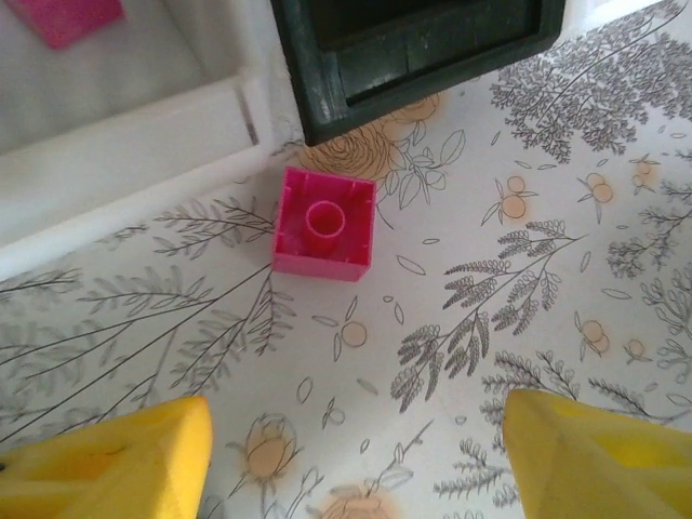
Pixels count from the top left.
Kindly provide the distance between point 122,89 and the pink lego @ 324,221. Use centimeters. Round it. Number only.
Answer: 10
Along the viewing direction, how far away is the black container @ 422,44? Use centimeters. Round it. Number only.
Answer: 15
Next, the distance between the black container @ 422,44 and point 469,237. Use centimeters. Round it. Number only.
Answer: 7
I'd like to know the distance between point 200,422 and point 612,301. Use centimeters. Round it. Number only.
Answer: 17
